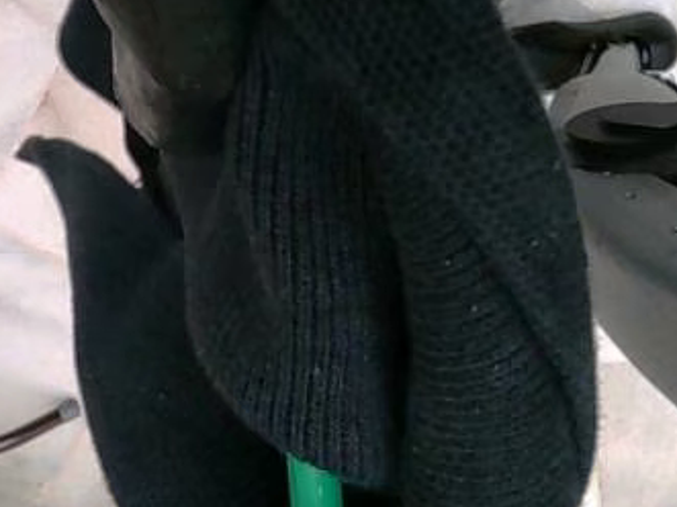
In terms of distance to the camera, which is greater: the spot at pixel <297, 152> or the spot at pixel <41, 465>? The spot at pixel <41, 465>
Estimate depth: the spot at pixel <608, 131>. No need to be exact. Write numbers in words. Forty-five centimetres
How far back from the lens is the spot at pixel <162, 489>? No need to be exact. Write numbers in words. Nine centimetres
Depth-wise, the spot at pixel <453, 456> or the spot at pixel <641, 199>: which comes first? The spot at pixel <453, 456>
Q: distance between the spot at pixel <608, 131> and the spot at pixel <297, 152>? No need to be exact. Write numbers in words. Forty-two centimetres
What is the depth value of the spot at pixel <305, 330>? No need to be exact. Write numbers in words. Seven centimetres
